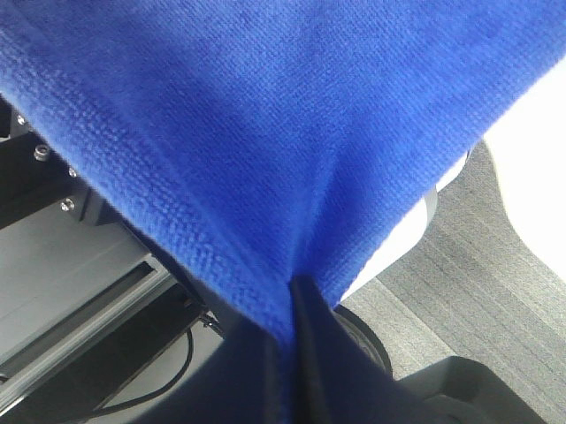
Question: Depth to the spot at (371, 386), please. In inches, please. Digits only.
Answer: 2.8

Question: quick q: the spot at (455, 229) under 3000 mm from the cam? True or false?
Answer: True

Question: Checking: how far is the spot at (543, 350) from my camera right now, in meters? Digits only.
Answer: 1.207

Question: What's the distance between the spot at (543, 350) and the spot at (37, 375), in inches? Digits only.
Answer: 50.7

